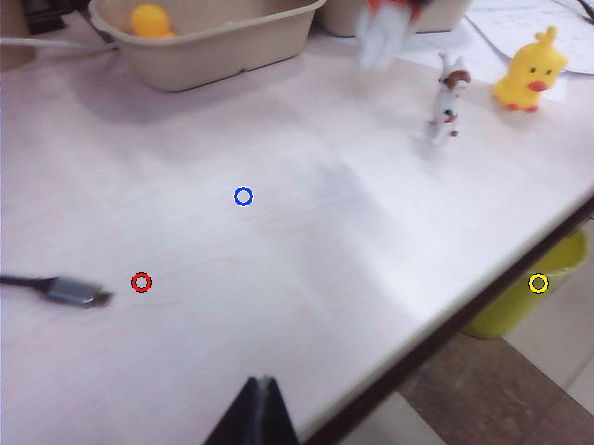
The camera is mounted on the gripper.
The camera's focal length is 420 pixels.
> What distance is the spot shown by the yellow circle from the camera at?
83.2 centimeters
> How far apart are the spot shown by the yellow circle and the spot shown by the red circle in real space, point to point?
82.6 centimeters
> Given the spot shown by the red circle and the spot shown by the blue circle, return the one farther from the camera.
the spot shown by the blue circle
